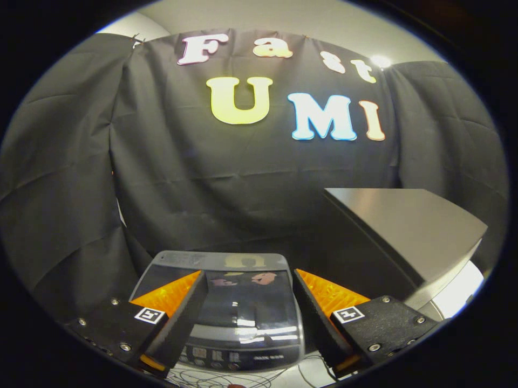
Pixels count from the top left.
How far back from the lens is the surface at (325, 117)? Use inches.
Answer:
31.2 in
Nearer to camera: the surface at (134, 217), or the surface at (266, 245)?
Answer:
the surface at (134, 217)
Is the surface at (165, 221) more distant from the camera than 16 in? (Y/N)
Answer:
Y
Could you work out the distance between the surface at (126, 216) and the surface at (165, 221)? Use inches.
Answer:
7.9 in
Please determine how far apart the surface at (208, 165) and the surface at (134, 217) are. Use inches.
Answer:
17.8 in
